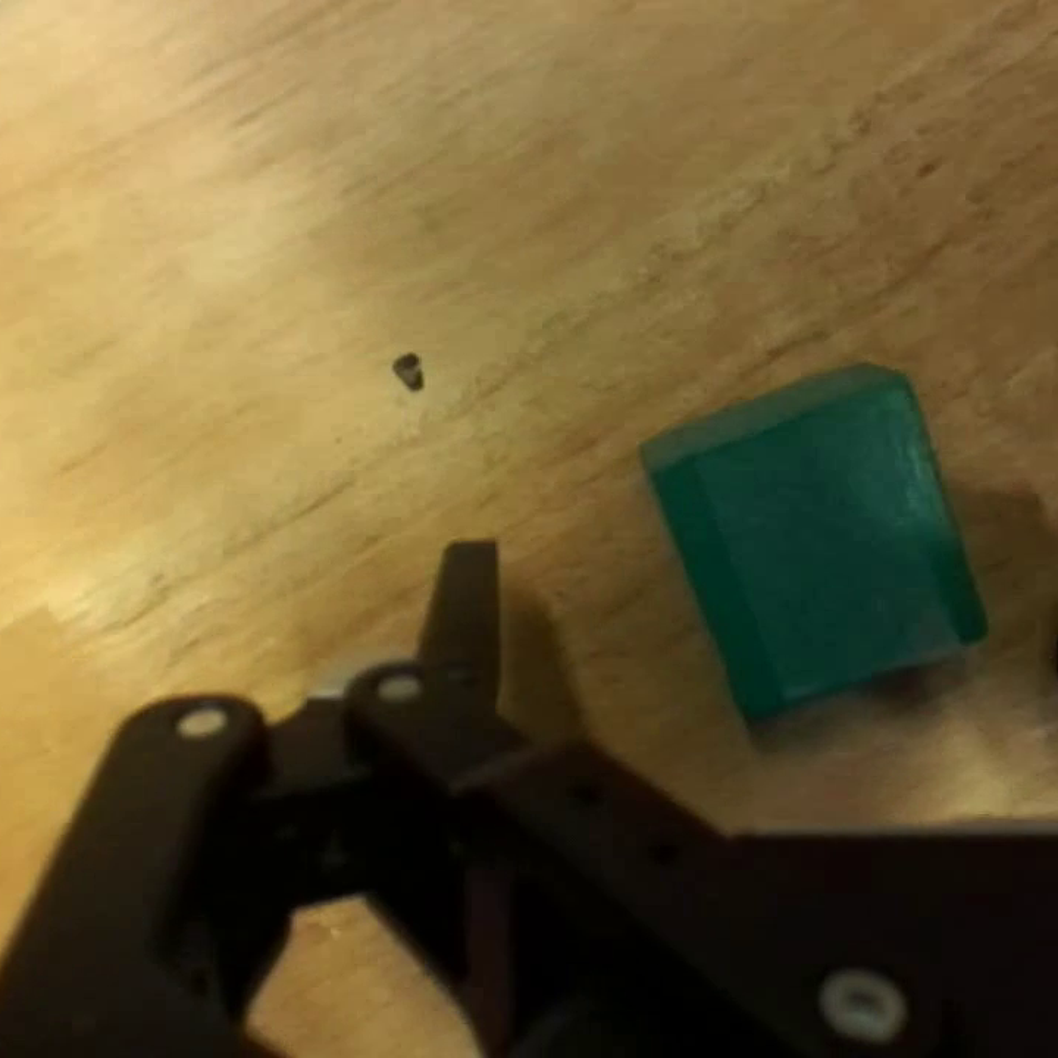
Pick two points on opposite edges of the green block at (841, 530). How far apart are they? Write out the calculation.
Actual size ~ 3.6 cm
Edges: (691, 584), (942, 494)
Size in pixels = sqrt((942 - 691)**2 + (584 - 494)**2) = 267 px
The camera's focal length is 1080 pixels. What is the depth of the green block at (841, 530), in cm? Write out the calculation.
Distance from the camera = focal length * actual size / size in pixels = 1080 * 3.6 / 267 = 14.6 cm
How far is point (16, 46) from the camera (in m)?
0.166
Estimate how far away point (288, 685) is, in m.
0.178
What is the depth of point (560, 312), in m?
0.168
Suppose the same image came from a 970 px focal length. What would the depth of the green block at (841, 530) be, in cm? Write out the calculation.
Distance from the camera = focal length * actual size / size in pixels = 970 * 3.6 / 267 = 13.1 cm
